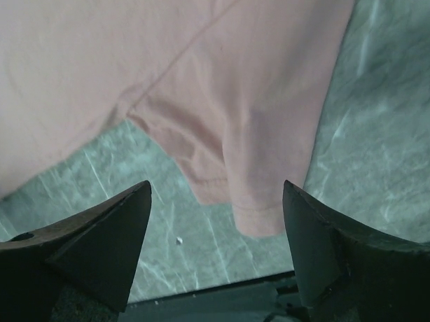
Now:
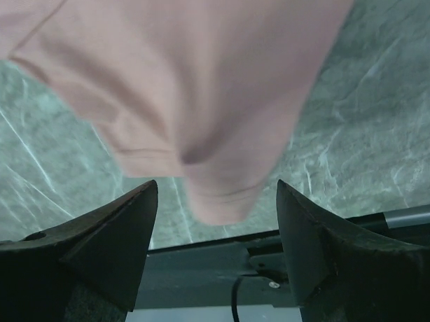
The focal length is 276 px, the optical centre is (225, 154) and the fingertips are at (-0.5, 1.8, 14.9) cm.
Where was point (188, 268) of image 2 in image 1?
[228, 310]
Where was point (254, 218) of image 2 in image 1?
[277, 258]
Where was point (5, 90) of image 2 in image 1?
[100, 161]
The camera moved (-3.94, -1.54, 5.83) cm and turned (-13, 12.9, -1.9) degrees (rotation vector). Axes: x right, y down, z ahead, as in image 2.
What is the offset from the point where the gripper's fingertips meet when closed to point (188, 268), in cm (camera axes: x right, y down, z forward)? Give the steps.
In image 1: (228, 310)
Lens distortion: small
Corrected for the turn = (228, 310) rotated by (13, -12.9, 1.9) degrees = (163, 237)
Parallax in y = 237 - 268 = -31 px
Pixels from centre = 237 - 154 = 83 px
Depth = (focal length * move down - pixels from centre * move ahead) / parallax = (276 * (-1.54) - 83 * 5.83) / (-31) = (-425.04 - 483.89) / (-31) = -908.93 / (-31) = 29.3 cm
Right of the camera = (x - centre x) * depth / focal length = (188 - 225) * 29.3 / 276 = -3.9 cm
Down from the camera = (y - centre y) * depth / focal length = (268 - 154) * 29.3 / 276 = 12.1 cm
From the fingertips = (right, down, depth) - fingertips = (-3.9, 12.1, 29.3) - (-0.5, 1.8, 14.9) = (-3.4, 10.3, 14.4) cm
Would the fingertips close on that exact spot? no
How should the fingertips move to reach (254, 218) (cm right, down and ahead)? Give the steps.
In image 1: (277, 258)
Lens distortion: small
Corrected for the turn = (277, 258) rotated by (13, -12.9, 1.9) degrees = (211, 190)
Parallax in x = 211 - 254 = -43 px
Pixels from centre = 211 - 225 = -14 px
Depth = (focal length * move right - pixels from centre * move ahead) / parallax = (276 * (-3.94) - (-14) * 5.83) / (-43) = (-1087.44 - (-81.62)) / (-43) = -1005.82 / (-43) = 23.4 cm
Right of the camera = (x - centre x) * depth / focal length = (254 - 225) * 23.4 / 276 = 2.5 cm
Down from the camera = (y - centre y) * depth / focal length = (218 - 154) * 23.4 / 276 = 5.4 cm
From the fingertips = (right, down, depth) - fingertips = (2.5, 5.4, 23.4) - (-0.5, 1.8, 14.9) = (3.0, 3.6, 8.5) cm
Would the fingertips close on that exact spot? no
